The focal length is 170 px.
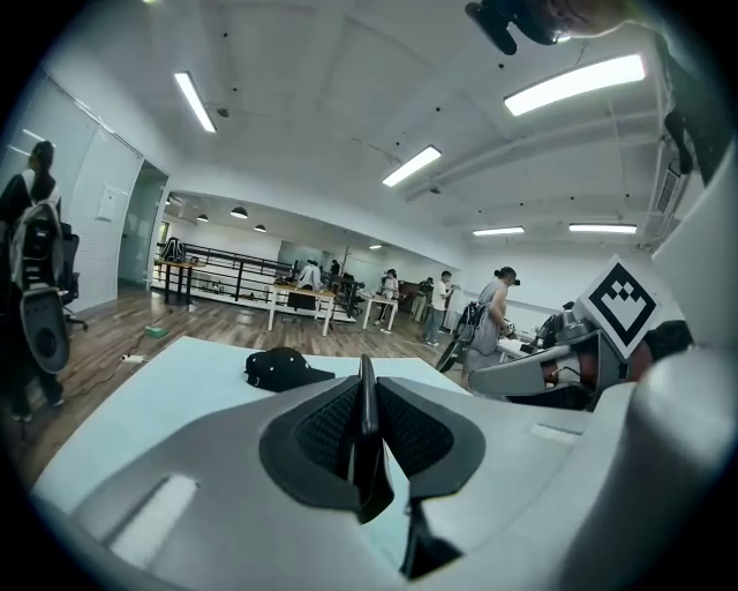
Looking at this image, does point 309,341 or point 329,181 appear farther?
point 329,181

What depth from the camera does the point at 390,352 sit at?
2.791m

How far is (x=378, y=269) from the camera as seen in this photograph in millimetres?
6096

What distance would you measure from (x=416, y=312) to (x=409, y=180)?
3965mm

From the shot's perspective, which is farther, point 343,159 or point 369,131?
point 343,159

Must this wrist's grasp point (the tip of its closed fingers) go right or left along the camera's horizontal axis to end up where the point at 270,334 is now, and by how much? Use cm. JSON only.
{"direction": "left", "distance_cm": 144.8}

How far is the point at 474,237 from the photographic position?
4861mm

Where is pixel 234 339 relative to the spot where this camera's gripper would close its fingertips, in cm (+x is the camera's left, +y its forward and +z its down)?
(168.8, 171.8, 53.4)

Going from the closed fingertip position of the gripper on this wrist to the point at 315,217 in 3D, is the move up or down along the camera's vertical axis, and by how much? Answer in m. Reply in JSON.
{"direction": "up", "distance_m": 1.635}

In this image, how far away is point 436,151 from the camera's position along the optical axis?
5.250ft

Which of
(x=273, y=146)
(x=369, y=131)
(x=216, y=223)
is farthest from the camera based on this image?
(x=216, y=223)

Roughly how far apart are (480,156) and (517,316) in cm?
387.2

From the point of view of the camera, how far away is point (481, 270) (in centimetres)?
474.7

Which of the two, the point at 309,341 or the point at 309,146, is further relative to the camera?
the point at 309,146

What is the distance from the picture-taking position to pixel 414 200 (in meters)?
3.941

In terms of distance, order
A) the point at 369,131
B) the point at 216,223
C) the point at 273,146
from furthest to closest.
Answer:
the point at 216,223
the point at 273,146
the point at 369,131

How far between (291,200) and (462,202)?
377.8 cm

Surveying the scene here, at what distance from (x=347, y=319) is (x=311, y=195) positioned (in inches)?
112.17

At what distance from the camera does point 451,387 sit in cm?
68.7

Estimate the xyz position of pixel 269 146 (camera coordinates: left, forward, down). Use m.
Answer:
(2.048, 2.647, -3.039)

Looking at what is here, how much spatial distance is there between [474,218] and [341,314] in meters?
4.226

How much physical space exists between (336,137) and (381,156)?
91.9 centimetres

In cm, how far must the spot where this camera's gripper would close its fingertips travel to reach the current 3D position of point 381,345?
306.0

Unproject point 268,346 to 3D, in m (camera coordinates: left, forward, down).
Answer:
(1.257, 1.949, 0.672)

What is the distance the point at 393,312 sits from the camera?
4118mm

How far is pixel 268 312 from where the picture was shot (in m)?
3.147

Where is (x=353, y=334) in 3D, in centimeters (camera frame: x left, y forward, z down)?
(29.2, 326.9, 78.6)
